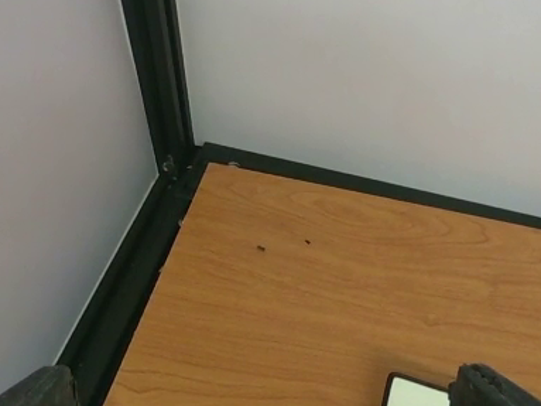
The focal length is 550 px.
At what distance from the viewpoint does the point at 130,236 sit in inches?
19.11

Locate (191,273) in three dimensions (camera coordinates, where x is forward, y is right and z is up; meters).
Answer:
(0.412, -0.059, -0.053)

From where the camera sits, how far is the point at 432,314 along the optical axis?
1.299 ft

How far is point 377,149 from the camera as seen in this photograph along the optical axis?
1.535 ft

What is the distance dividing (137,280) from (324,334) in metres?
0.16

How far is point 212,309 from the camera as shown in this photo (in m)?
0.39

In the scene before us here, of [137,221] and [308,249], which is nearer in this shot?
[308,249]

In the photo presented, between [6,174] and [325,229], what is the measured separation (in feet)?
0.78

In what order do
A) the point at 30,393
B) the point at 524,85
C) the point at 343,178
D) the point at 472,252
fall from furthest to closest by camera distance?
the point at 343,178 → the point at 472,252 → the point at 524,85 → the point at 30,393

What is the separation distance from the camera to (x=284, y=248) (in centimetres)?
42.7

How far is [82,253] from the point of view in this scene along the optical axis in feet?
1.38

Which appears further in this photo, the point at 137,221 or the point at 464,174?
the point at 137,221

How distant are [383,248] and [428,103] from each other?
0.11 m

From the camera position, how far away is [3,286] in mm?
331

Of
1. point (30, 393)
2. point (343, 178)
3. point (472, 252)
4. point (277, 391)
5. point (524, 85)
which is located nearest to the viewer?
point (30, 393)

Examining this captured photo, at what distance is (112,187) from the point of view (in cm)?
44.4

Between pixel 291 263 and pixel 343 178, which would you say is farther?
pixel 343 178

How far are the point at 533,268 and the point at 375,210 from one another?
0.12 metres

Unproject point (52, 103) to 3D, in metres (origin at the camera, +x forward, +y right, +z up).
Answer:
(0.339, -0.136, 0.062)

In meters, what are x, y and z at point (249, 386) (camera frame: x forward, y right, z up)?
(0.359, -0.014, -0.119)

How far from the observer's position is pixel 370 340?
1.253 feet

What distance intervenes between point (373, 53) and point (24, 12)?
233 millimetres

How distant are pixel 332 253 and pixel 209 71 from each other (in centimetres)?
18.0
